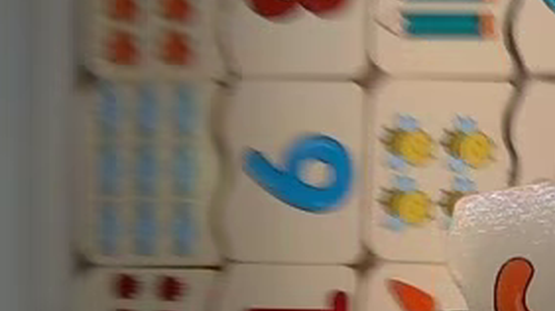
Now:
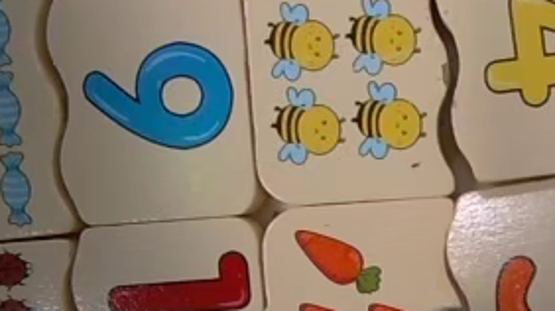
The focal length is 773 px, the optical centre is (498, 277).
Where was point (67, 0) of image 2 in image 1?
[238, 97]
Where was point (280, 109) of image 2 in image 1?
[386, 190]
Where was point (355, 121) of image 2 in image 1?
[440, 204]
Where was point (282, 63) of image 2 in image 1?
[392, 158]
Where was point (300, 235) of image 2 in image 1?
[390, 283]
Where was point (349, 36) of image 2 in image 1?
[443, 143]
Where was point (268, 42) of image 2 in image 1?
[383, 141]
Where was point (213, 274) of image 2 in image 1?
[322, 306]
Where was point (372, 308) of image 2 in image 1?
out of view
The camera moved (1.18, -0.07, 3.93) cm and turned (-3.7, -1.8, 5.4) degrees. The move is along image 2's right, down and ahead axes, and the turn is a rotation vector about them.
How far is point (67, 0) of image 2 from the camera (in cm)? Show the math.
In image 1: (238, 97)
Lens distortion: too large to triangulate
Estimated depth ≈ 10.7 cm
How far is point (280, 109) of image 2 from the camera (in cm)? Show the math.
In image 1: (386, 190)
Lens distortion: small
With the camera's turn undone = (386, 190) rotated by (3.7, 1.8, -5.4) degrees = (400, 149)
Parallax in x = 400 - 280 = 120 px
Pixels from centre = 400 - 498 = -98 px
Depth = (focal length × move right - pixels from centre × move ahead) / parallax = (773 × 1.18 - (-98) × 3.93) / 120 = (912.14 - (-385.14)) / 120 = 1297.28 / 120 = 10.8 cm
